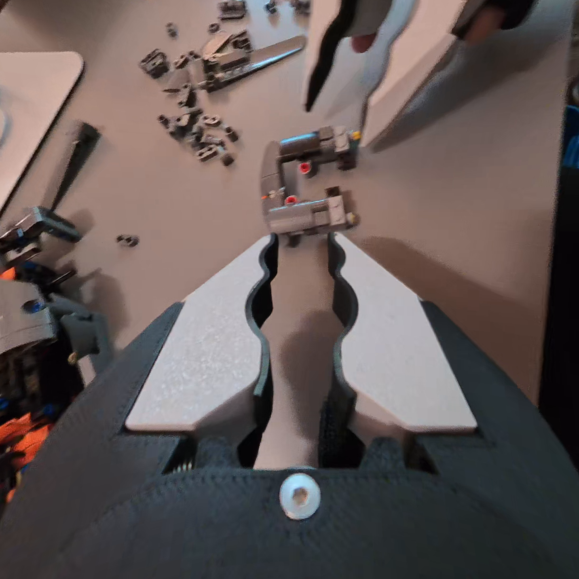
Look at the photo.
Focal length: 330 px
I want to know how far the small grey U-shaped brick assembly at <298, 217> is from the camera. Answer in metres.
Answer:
approximately 0.173 metres
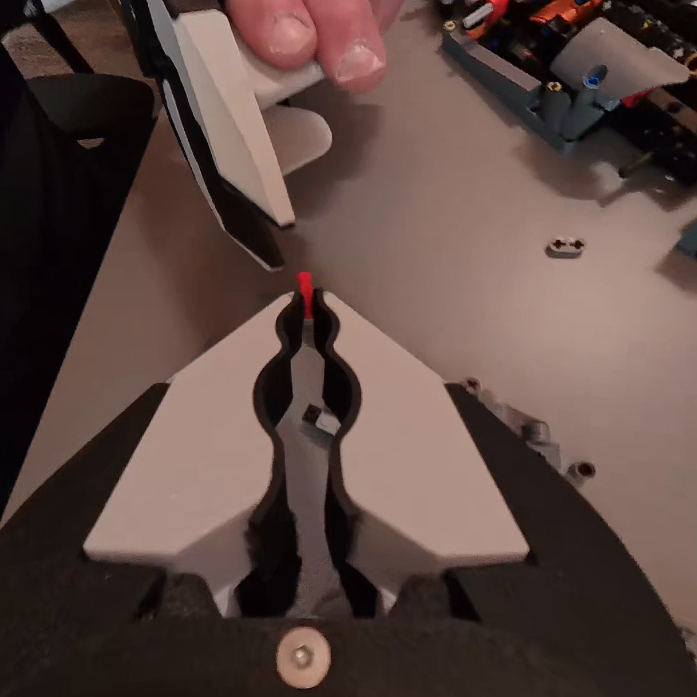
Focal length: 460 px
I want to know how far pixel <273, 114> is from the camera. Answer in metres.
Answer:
approximately 0.189 metres
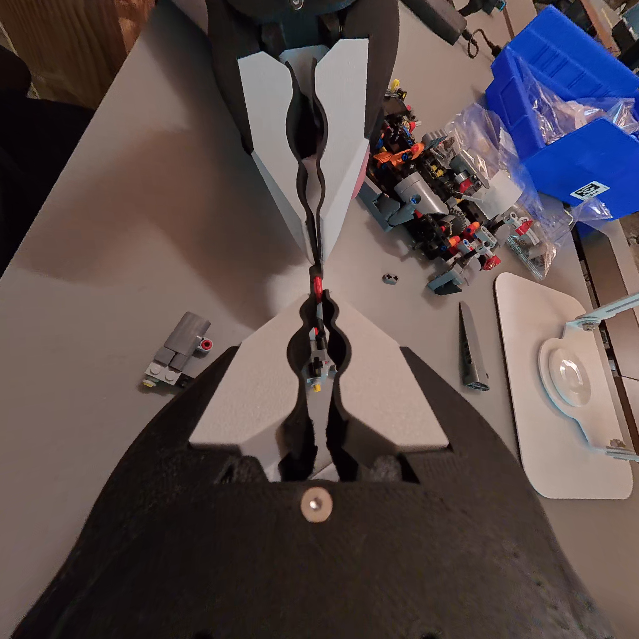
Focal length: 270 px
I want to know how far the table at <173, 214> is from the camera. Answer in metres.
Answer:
approximately 0.190 metres
